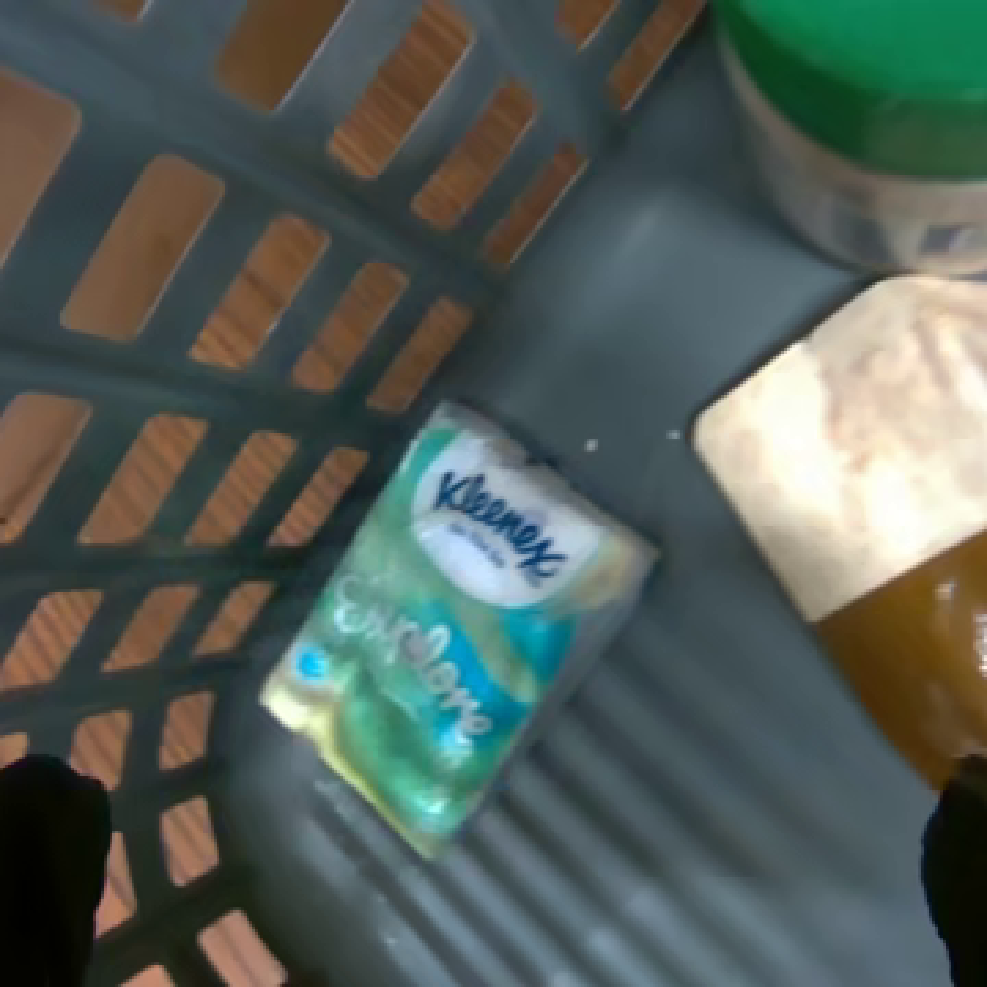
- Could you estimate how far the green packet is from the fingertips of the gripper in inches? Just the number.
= 2.8
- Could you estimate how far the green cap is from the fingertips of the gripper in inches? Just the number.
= 3.4
